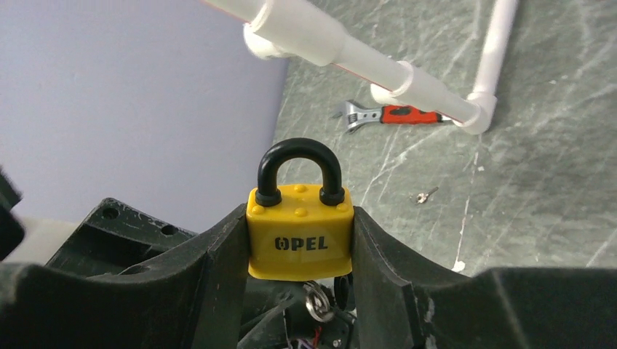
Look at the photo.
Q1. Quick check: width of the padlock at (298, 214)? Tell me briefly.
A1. The padlock at (298, 214) measures 1.7 inches across.

